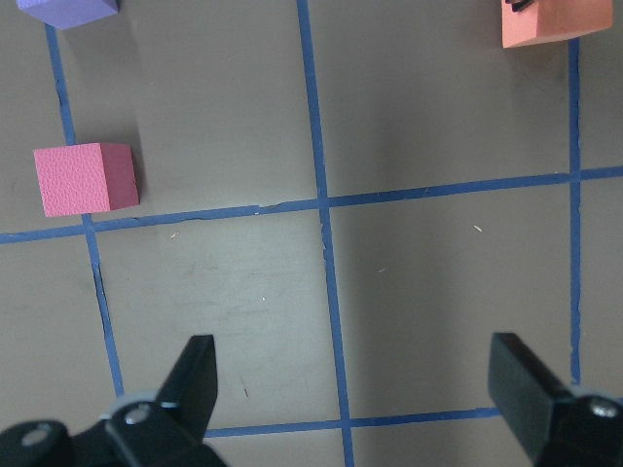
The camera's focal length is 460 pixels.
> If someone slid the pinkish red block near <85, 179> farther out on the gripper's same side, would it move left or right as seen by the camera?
left
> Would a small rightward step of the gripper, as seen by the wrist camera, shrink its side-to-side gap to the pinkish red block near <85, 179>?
no
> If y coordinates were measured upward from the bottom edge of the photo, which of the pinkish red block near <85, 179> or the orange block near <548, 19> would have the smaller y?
the pinkish red block
